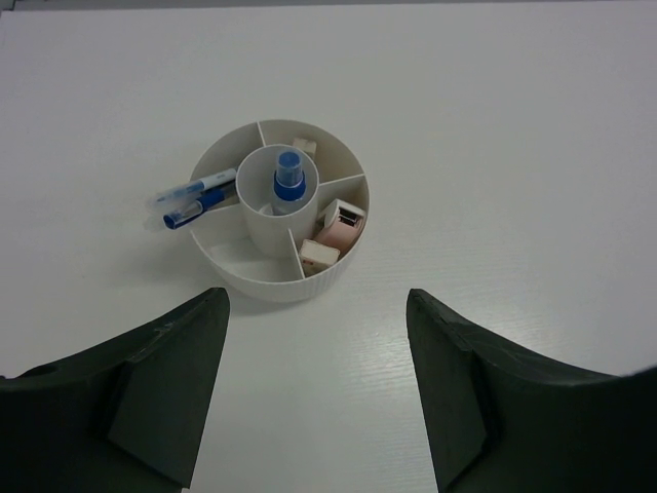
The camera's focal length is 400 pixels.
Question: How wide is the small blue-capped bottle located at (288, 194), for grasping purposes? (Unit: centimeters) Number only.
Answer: 2.2

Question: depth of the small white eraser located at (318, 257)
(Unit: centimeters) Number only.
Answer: 31.7

